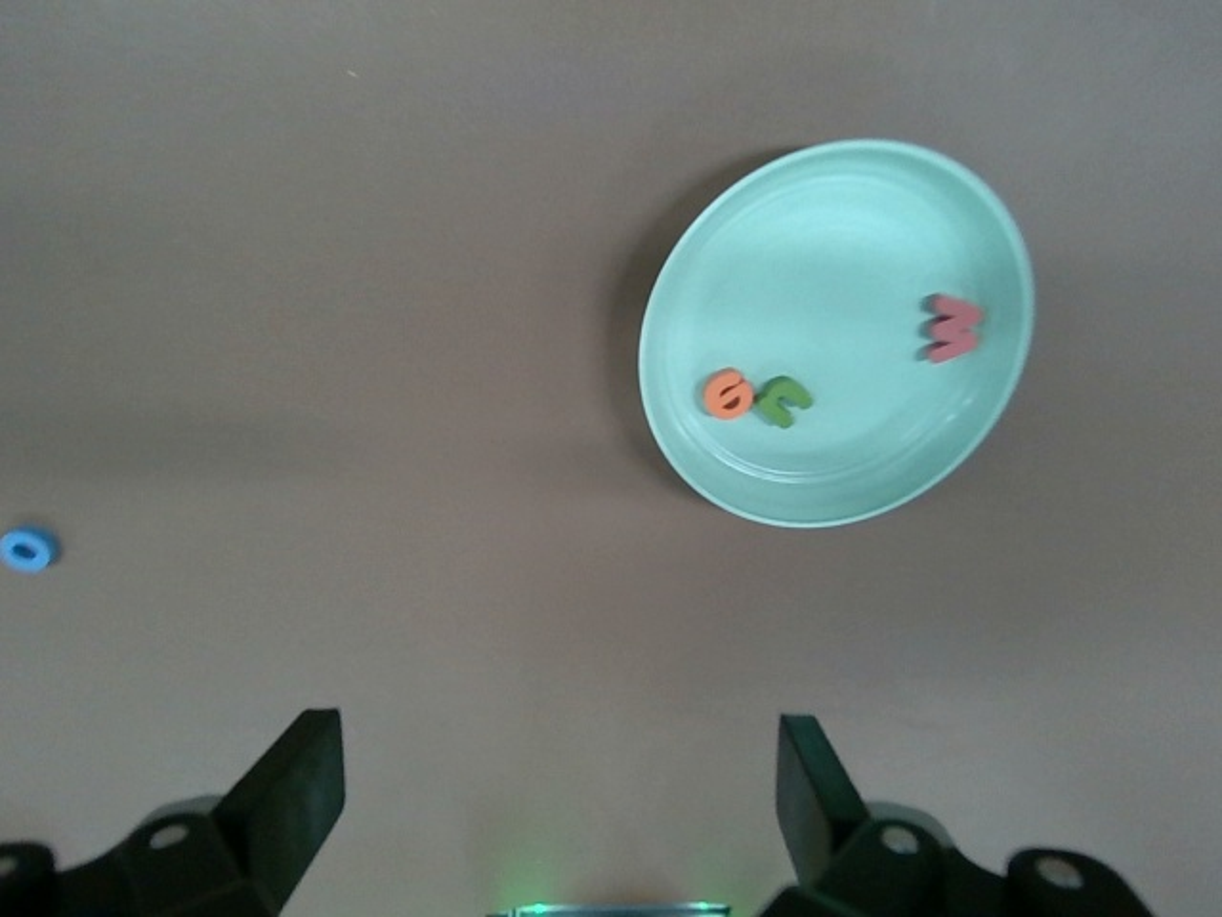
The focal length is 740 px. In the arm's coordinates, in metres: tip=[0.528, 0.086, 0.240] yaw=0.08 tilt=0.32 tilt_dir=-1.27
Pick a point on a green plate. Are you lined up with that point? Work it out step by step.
Green plate: at (841, 249)
Spot straight below the gripper: (554, 378)
Offset right in the image ≈ 0.145 m
Offset up in the image ≈ 0.065 m
Image right, in the arm's axes = (cos(yaw), sin(yaw)) = (cos(0.08), sin(0.08)) = (0.997, 0.080)
Image up, in the arm's axes = (-sin(yaw), cos(yaw)) = (-0.080, 0.997)
Move = offset right * image right + offset up * image up = 0.145 * (0.997, 0.080) + 0.065 * (-0.080, 0.997) = (0.139, 0.076) m
Target = tip + move = (0.528, 0.086) + (0.139, 0.076) = (0.667, 0.162) m
Distance to move = sqrt(0.139^2 + 0.076^2) = 0.158 m
Lined up (within 0.02 m)? 0.158 >= 0.02, so no
